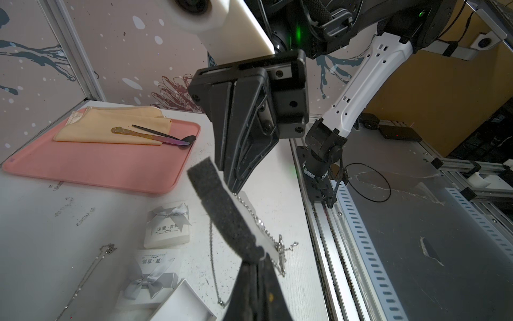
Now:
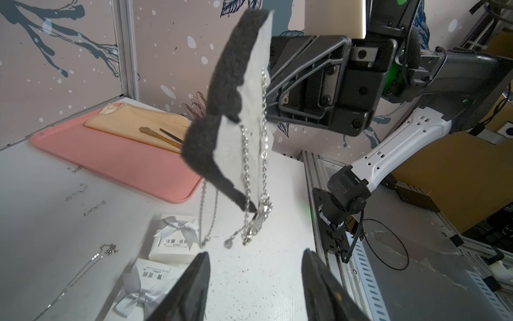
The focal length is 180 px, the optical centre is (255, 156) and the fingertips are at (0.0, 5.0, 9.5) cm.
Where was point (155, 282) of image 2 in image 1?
[155, 266]
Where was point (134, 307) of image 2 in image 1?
[140, 290]
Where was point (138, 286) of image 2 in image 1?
[140, 273]
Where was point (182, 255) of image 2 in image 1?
[175, 237]
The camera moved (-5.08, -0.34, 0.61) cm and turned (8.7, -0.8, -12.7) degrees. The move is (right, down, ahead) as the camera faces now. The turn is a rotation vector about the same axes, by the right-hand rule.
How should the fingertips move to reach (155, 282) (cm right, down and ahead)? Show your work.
Same point in image 1: (155, 266)
Lens distortion: small, but non-square pixels can throw off triangulation
Depth ≈ 26.6 cm
Right of the camera ≈ -14.8 cm
Down from the camera ≈ 17.4 cm
Offset = (right, down, depth) - fingertips = (-14.8, 17.4, 26.6) - (0.0, 5.0, 9.5) = (-14.8, 12.4, 17.1) cm
If I closed now, would that point be between the fingertips? no
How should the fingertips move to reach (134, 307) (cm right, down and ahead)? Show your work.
Same point in image 1: (140, 290)
Lens distortion: small, but non-square pixels can throw off triangulation
Depth ≈ 23.9 cm
Right of the camera ≈ -16.1 cm
Down from the camera ≈ 18.8 cm
Offset = (right, down, depth) - fingertips = (-16.1, 18.8, 23.9) - (0.0, 5.0, 9.5) = (-16.1, 13.8, 14.4) cm
If I closed now, would that point be between the fingertips? no
